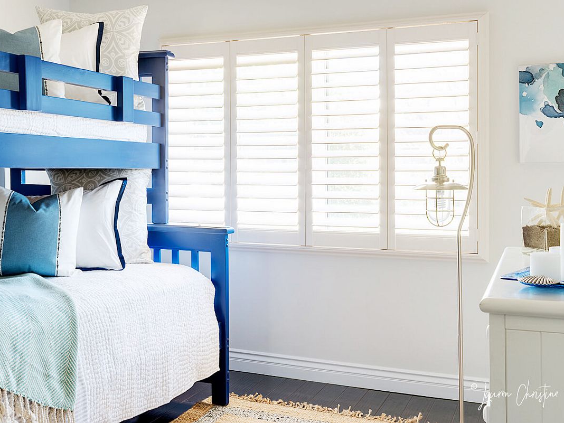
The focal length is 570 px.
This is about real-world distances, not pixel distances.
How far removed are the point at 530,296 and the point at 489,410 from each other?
231mm

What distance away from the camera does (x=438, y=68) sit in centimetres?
275

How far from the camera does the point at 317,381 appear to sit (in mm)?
3108

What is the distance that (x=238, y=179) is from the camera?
3198mm

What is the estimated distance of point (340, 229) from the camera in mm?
2996

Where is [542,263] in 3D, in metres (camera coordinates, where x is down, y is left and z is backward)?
(0.11, -0.55, -1.19)

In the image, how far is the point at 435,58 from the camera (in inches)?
109

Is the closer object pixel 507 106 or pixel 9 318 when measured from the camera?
pixel 9 318

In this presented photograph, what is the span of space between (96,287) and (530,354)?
1.58m

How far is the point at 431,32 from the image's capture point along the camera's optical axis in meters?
2.75

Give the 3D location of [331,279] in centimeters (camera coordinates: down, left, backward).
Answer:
(37, -27, -306)

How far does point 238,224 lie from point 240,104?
0.67 metres

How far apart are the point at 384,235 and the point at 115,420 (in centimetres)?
153

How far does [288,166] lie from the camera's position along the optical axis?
309 cm

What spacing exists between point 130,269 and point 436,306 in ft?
4.90

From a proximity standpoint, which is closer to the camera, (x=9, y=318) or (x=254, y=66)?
(x=9, y=318)

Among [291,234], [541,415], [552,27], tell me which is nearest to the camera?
[541,415]

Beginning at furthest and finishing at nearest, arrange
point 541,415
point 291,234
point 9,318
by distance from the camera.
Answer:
point 291,234 → point 9,318 → point 541,415

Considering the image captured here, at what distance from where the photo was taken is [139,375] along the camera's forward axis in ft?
7.07

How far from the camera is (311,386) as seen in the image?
304cm

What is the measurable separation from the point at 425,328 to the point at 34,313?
1.86 m

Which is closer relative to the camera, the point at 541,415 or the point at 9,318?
the point at 541,415

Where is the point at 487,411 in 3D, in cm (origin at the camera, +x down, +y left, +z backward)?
(39, -40, -110)
